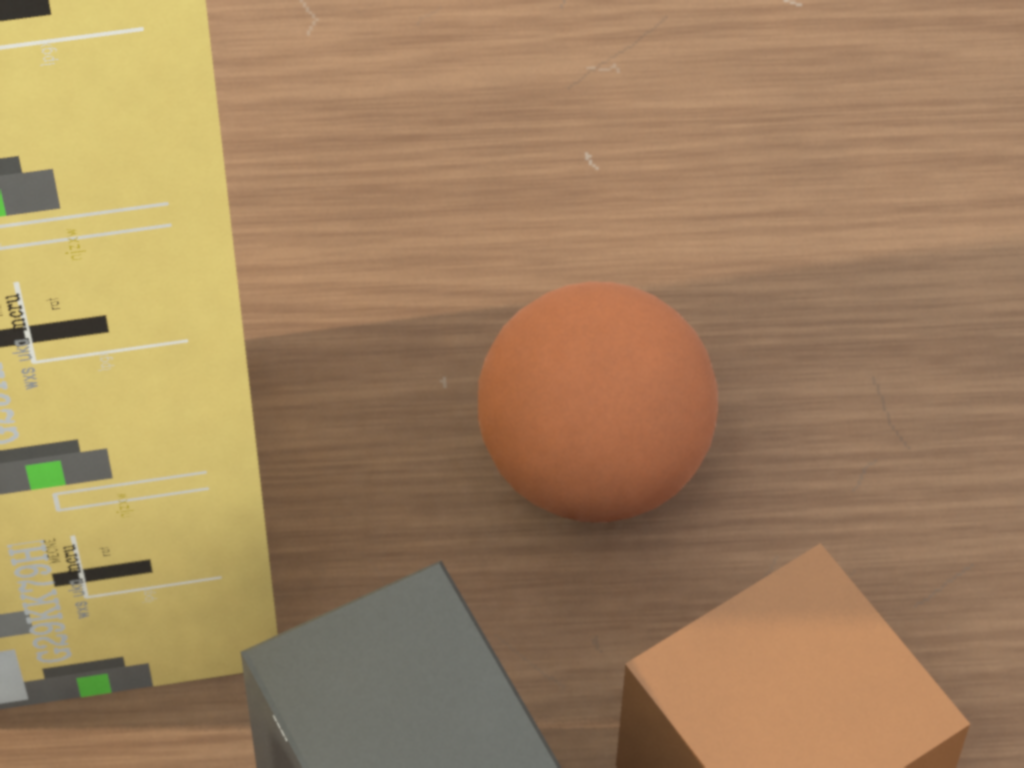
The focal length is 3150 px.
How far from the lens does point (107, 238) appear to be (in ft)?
1.43

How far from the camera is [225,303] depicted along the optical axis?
45.4 cm

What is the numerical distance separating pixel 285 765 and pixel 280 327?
12.2 cm

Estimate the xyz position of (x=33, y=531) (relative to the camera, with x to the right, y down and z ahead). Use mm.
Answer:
(-76, 23, 500)

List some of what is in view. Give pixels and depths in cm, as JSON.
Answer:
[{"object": "ball", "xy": [597, 402], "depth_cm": 53.9}]

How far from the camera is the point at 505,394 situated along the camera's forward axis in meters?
0.55

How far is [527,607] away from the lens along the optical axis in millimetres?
563

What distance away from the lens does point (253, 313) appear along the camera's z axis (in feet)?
1.95

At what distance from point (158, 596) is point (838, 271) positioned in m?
0.15

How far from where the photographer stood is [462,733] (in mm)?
481

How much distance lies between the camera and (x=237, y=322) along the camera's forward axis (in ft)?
1.50

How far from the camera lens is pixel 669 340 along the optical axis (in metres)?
0.55

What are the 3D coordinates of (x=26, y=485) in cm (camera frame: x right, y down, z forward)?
(-7.5, 1.6, 48.8)

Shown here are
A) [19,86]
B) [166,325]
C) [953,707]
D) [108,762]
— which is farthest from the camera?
[108,762]

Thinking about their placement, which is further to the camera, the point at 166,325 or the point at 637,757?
the point at 637,757

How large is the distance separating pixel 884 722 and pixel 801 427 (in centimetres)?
8.8

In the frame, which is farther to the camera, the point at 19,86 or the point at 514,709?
the point at 514,709

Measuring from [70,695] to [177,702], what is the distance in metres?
0.02
